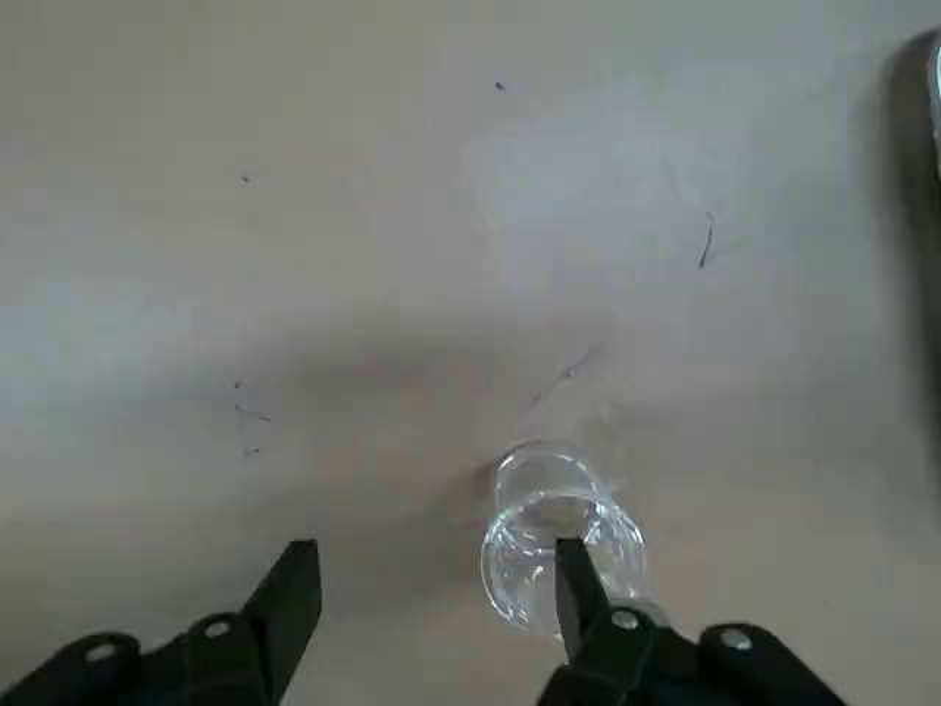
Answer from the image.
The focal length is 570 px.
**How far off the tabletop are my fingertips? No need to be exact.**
about 3 inches

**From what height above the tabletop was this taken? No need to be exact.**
about 9 inches

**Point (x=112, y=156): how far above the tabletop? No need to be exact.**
about 0 inches

